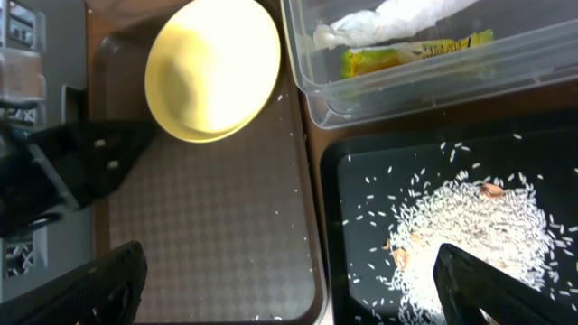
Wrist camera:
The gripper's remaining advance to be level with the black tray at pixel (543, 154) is 6.1 in.
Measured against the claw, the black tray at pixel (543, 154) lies right.
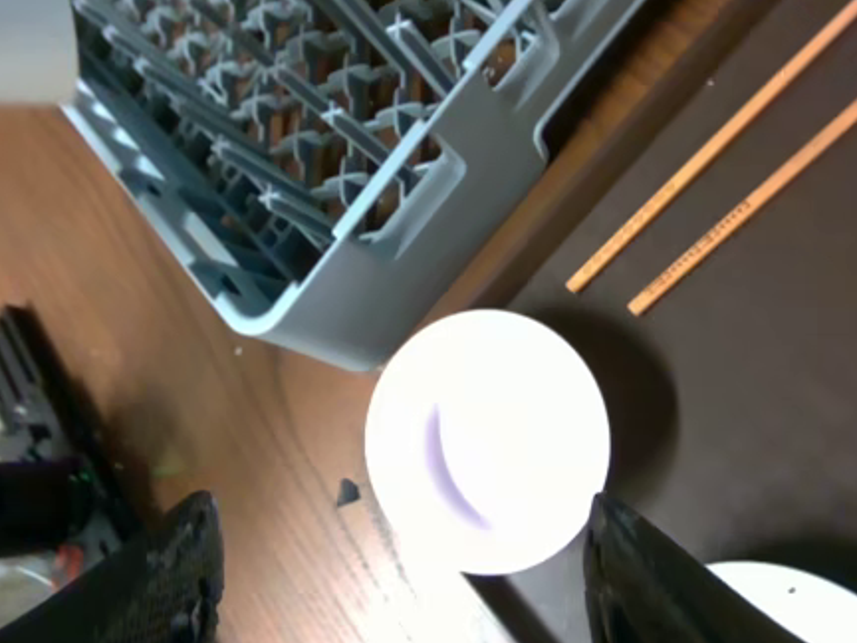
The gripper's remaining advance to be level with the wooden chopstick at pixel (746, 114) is 9.9 in.
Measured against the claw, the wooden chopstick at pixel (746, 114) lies right.
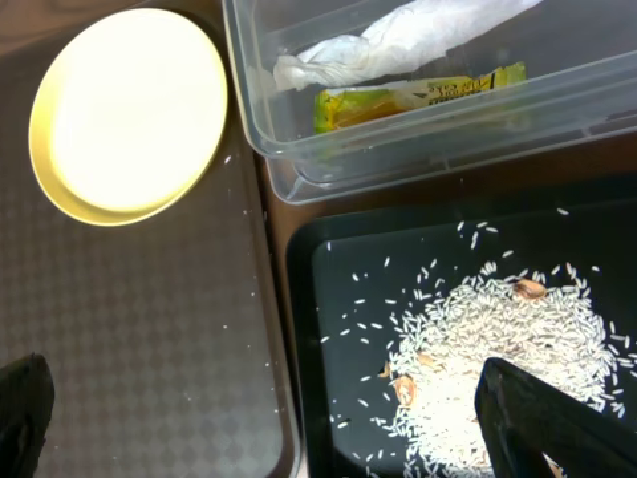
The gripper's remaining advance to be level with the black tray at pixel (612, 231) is 6.4 in.
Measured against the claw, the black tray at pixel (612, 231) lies right.
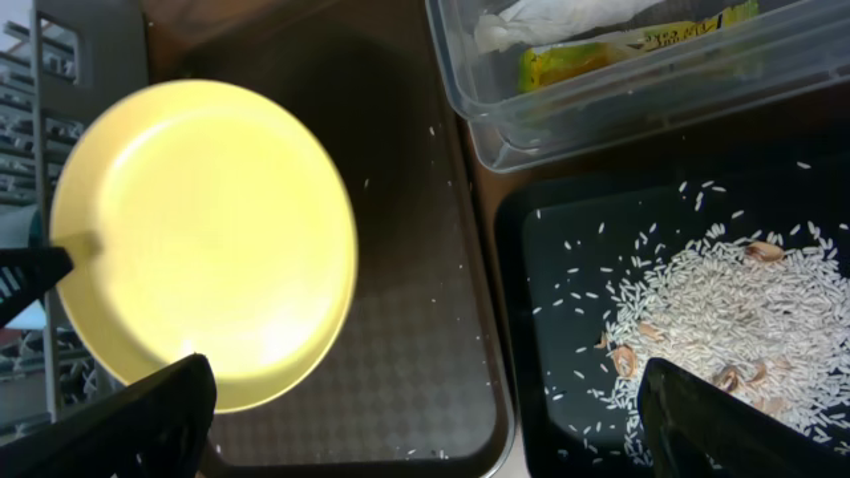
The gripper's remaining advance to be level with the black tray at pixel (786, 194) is 6.1 in.
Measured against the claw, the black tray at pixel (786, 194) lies right.
